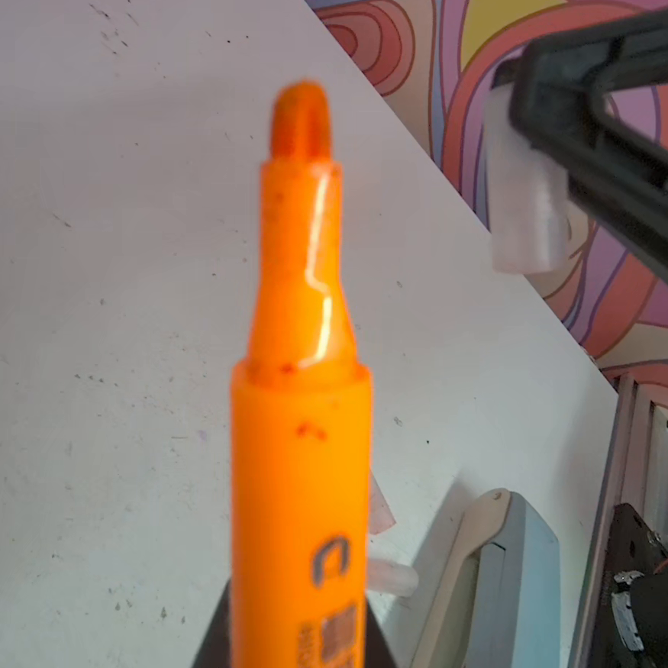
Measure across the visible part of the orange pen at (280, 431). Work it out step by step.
Real span ~ 1.4 cm
Edges: (231, 431), (371, 432)
Span in the image = sqrt((371 - 231)**2 + (432 - 431)**2) = 140 px
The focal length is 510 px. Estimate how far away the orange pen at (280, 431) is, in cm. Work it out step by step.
Depth = focal length * real span / span in the image = 510 * 1.4 / 140 = 5.1 cm
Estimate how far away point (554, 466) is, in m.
0.438
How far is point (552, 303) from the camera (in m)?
0.637
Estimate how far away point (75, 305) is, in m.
0.268
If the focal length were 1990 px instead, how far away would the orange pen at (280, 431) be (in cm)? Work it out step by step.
Depth = focal length * real span / span in the image = 1990 * 1.4 / 140 = 19.9 cm
